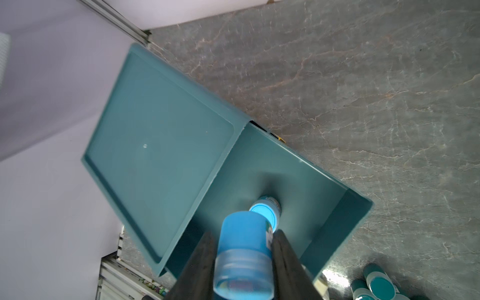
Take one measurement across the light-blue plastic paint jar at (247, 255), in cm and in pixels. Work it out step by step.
True size ≈ 2.3 cm
Opposite edges: (217, 255), (271, 255)
Size in the image = 271 − 217 = 54 px
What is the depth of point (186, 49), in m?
0.487
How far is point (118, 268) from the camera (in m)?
0.524
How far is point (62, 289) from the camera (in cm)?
45.5
